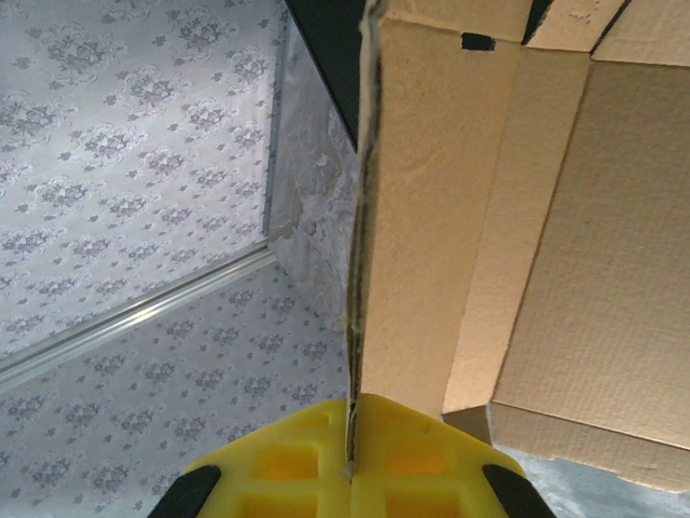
Q1. How distant is pixel 263,340 from pixel 179,254, in inches?
A1. 8.9

Q2. How distant is pixel 274,336 from pixel 115,295, in inches?
A2. 11.5

Q3. How distant is pixel 298,452 from pixel 271,203, in inches?
A3. 29.2

Q4. Along the viewing direction, how far away is pixel 179,254, in inches?
A4. 29.9

